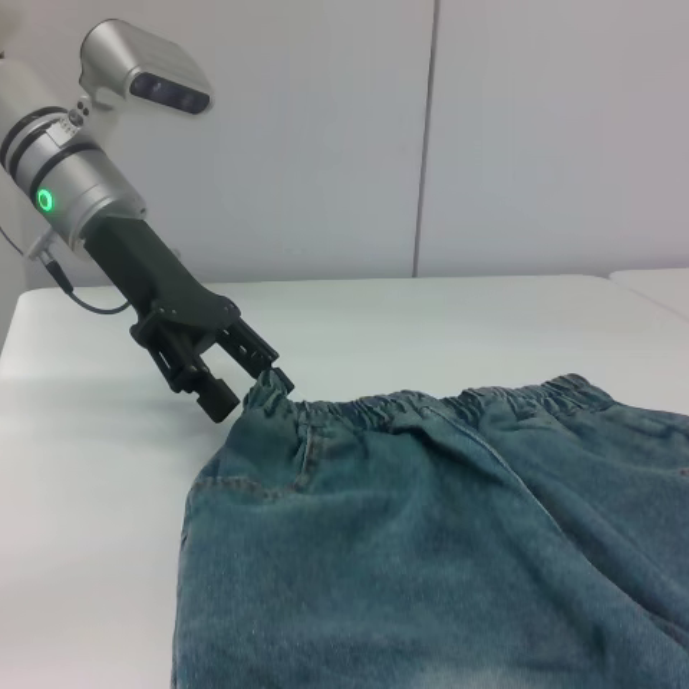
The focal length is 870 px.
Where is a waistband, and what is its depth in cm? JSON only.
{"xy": [569, 394], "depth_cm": 55.8}
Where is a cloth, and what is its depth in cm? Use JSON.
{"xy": [493, 537], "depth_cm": 42.6}
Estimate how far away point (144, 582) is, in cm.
40.6
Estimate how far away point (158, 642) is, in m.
0.368
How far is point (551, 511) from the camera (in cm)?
44.5
